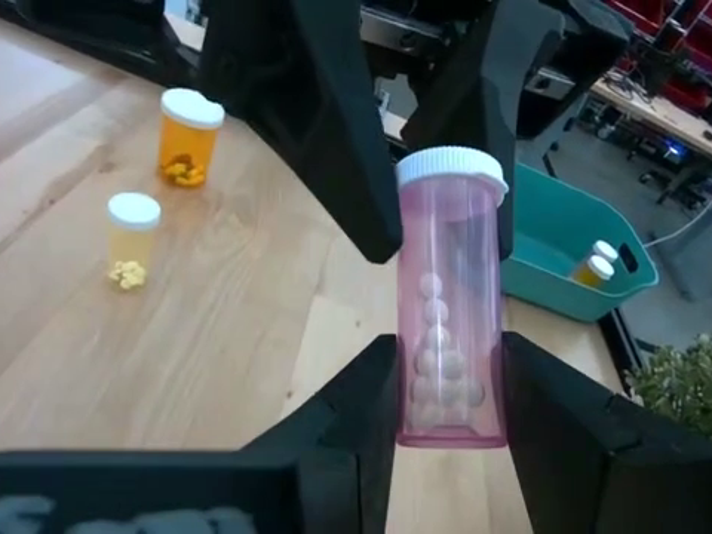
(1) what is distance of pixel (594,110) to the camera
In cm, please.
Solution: 367.0
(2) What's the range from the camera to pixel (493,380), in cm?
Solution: 9.4
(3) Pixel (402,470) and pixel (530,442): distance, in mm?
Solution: 231
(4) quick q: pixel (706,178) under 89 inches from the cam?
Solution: no
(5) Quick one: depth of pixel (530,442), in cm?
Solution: 8.0
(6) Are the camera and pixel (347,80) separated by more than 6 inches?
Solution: no
